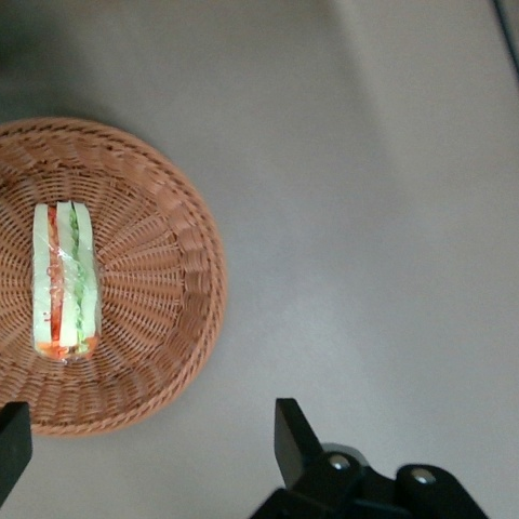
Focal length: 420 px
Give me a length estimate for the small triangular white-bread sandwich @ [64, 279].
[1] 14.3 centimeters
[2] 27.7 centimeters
1
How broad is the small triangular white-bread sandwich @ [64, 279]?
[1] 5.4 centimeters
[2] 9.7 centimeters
1
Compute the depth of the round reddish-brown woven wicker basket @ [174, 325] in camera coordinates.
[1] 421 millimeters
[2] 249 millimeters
1
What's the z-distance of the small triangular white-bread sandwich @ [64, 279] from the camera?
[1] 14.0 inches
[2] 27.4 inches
1
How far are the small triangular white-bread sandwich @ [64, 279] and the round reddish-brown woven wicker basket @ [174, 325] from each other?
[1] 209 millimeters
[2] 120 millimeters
2
